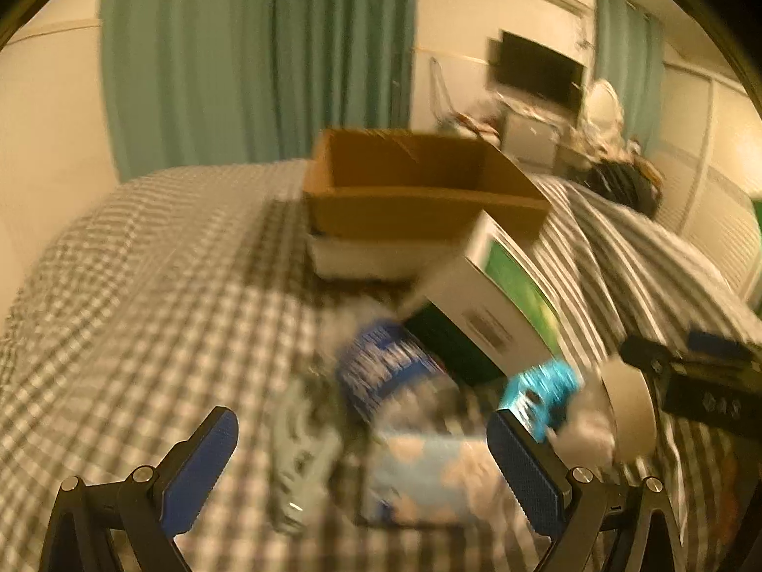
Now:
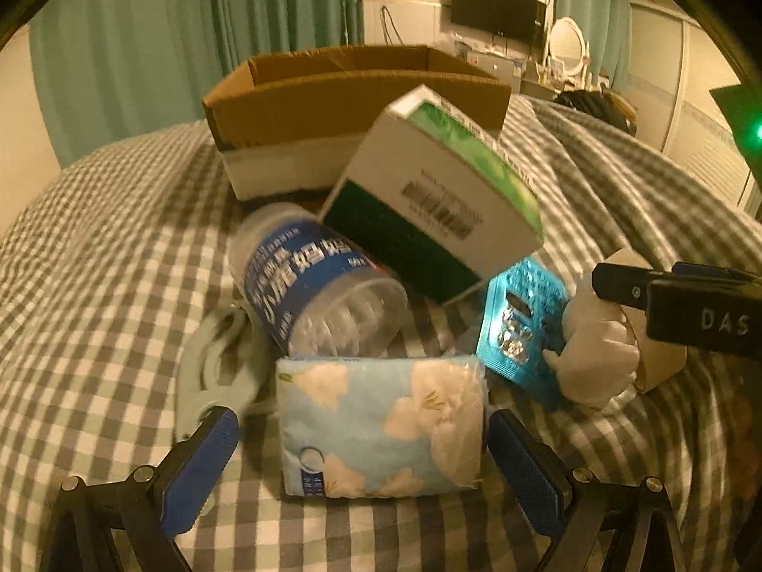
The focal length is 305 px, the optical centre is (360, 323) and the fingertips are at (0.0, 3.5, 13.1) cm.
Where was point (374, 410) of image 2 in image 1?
[435, 468]
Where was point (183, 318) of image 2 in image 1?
[272, 377]
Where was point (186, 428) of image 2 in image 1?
[282, 468]
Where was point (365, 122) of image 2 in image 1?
[435, 234]
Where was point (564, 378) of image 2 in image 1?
[557, 450]
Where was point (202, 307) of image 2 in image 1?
[287, 369]
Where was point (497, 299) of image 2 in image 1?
[516, 391]
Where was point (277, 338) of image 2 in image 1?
[360, 408]
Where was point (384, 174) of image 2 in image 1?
[452, 300]
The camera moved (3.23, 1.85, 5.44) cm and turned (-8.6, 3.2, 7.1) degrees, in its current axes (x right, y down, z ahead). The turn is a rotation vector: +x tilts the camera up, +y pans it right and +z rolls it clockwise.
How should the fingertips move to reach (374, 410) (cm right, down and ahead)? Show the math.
Same point in image 1: (435, 468)
Lens distortion: too large to triangulate
Estimated depth ≈ 9.6 cm
Right of the camera = (x − centre x) × depth ÷ focal length = (374 − 360) × 9.6 ÷ 305 = 0.4 cm
Down from the camera = (y − centre y) × depth ÷ focal length = (410 − 323) × 9.6 ÷ 305 = 2.7 cm
Offset = (right, down, depth) − fingertips = (0.4, 2.7, 9.6) − (0.0, 3.5, 13.1) = (0.4, -0.8, -3.5) cm
Would the fingertips close on that exact spot? maybe
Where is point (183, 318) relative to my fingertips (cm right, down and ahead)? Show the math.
Same point in image 1: (272, 377)
Lens distortion: too large to triangulate
Estimated depth ≈ 15.7 cm
Right of the camera ≈ -10.4 cm
Down from the camera ≈ -0.3 cm
Offset = (right, down, depth) − fingertips = (-10.4, -0.3, 15.7) − (0.0, 3.5, 13.1) = (-10.4, -3.8, 2.6) cm
Would the fingertips close on that exact spot? no
